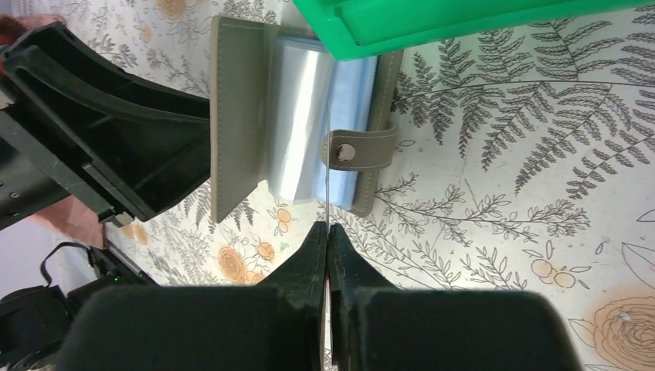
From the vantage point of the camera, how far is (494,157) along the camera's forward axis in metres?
0.162

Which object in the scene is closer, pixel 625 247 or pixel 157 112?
pixel 625 247

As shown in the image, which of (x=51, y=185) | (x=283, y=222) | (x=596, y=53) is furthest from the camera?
(x=283, y=222)

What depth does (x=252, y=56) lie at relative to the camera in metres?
0.176

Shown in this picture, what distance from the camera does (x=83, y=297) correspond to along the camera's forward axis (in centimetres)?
42.2

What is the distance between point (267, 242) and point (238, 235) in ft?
0.121

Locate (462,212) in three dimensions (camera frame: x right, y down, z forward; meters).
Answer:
(0.071, 0.012, 0.179)

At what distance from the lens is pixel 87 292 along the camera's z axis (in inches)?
16.94

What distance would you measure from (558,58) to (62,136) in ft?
0.770

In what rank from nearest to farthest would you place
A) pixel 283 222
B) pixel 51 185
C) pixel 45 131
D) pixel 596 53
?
pixel 596 53
pixel 45 131
pixel 51 185
pixel 283 222

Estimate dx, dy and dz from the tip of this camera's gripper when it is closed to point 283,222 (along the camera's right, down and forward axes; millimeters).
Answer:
(-36, 7, 111)

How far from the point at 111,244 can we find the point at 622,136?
22.57 inches

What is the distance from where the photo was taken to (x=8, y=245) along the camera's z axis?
0.607 meters

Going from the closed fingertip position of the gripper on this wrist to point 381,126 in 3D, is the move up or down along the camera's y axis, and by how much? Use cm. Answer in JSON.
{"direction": "up", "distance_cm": 5.3}

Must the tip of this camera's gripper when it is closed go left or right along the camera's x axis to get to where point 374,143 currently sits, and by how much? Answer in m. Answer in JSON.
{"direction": "right", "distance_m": 0.023}

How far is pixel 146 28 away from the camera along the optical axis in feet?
0.967

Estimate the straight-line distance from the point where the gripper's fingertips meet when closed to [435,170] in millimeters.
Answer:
72

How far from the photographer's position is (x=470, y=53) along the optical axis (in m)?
0.156

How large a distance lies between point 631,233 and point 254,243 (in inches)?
9.66

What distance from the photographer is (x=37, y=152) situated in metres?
0.161

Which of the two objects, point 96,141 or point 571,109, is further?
point 96,141

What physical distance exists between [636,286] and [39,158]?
28.4 cm

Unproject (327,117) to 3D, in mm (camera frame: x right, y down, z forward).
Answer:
(-2, -42, 195)

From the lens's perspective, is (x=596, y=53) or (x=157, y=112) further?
(x=157, y=112)

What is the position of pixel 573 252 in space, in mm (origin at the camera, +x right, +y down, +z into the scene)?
(113, 29, 154)

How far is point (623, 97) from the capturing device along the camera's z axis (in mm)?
130

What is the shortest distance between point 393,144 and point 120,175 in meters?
0.149
